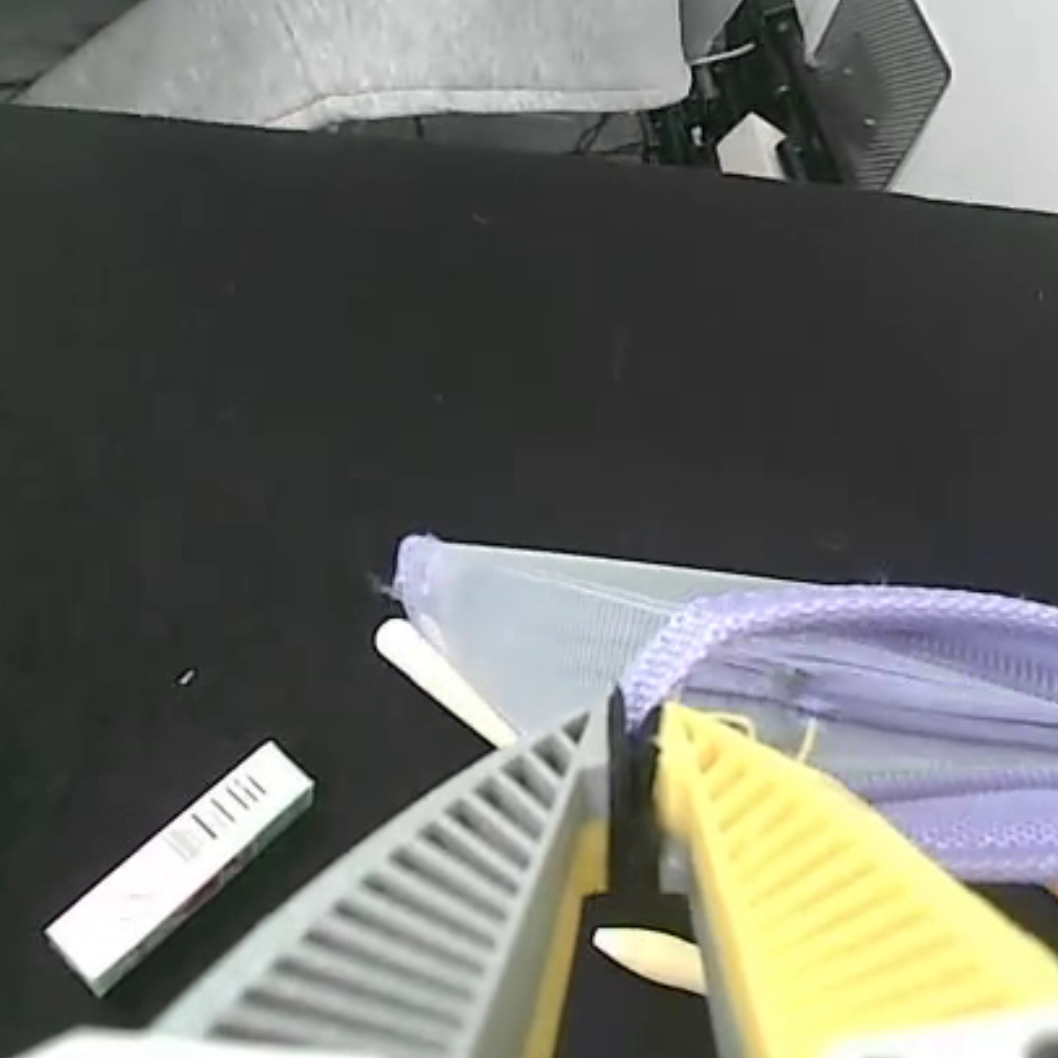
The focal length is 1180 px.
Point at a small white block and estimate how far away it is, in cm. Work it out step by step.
Position in the image: (180, 861)
Endpoints: (155, 834), (211, 896)
Apparent span = √((211 − 155)² + (896 − 834)²) = 84 px
Physical span ≈ 1.9 cm
Depth = focal length × physical span / apparent span = 1180 × 1.9 / 84 = 26.7 cm
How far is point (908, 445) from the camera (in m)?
0.418
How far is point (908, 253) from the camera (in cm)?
47.1
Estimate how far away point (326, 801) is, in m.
0.298
